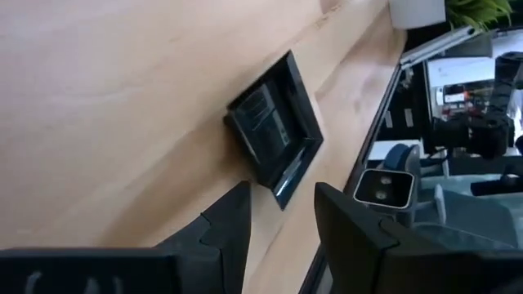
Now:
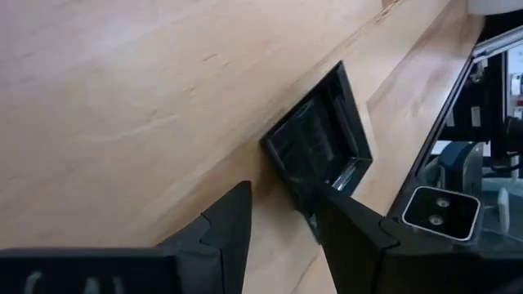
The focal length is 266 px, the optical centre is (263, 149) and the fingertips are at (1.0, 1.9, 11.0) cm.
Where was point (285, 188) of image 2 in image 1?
[249, 163]
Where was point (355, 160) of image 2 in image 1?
[307, 141]
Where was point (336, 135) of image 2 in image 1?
[290, 116]
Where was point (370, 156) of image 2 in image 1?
[321, 136]
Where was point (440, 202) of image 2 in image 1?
[384, 180]
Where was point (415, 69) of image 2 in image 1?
[351, 75]
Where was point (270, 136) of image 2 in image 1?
[233, 113]
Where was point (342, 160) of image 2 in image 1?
[298, 139]
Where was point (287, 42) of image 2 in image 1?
[242, 31]
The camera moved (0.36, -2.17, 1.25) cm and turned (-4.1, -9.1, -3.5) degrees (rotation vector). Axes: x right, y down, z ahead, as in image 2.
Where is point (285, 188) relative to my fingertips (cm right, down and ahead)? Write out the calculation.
In image 1: (249, 163)
Lens distortion: small
Without the rotation = (249, 163) rotated by (4.1, 9.1, 3.5) degrees = (291, 144)
Disparity in y = 144 − 188 = -44 px
Pixels from centre = 144 − 149 = -5 px
Depth = (focal length × move down − pixels from centre × move ahead) ÷ disparity = (266 × (-2.17) − (-5) × 1.25) ÷ (-44) = (-577.22 − (-6.25)) ÷ (-44) = -570.97 ÷ (-44) = 13.0 cm
Right of the camera = (x − centre x) × depth ÷ focal length = (285 − 263) × 13.0 ÷ 266 = 1.1 cm
Down from the camera = (y − centre y) × depth ÷ focal length = (188 − 149) × 13.0 ÷ 266 = 1.9 cm
From the fingertips = (right, down, depth) − fingertips = (1.1, 1.9, 13.0) − (1.0, 1.9, 11.0) = (0.1, 0.0, 2.0) cm
Between the fingers? no
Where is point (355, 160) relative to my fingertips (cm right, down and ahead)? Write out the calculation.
In image 1: (307, 141)
Lens distortion: small
Without the rotation = (307, 141) rotated by (4.1, 9.1, 3.5) degrees = (353, 125)
Disparity in y = 125 − 160 = -35 px
Pixels from centre = 125 − 149 = -24 px
Depth = (focal length × move down − pixels from centre × move ahead) ÷ disparity = (266 × (-2.17) − (-24) × 1.25) ÷ (-35) = (-577.22 − (-30)) ÷ (-35) = -547.22 ÷ (-35) = 15.6 cm
Right of the camera = (x − centre x) × depth ÷ focal length = (355 − 263) × 15.6 ÷ 266 = 5.4 cm
Down from the camera = (y − centre y) × depth ÷ focal length = (160 − 149) × 15.6 ÷ 266 = 0.6 cm
From the fingertips = (right, down, depth) − fingertips = (5.4, 0.6, 15.6) − (1.0, 1.9, 11.0) = (4.4, -1.3, 4.6) cm
Between the fingers? no
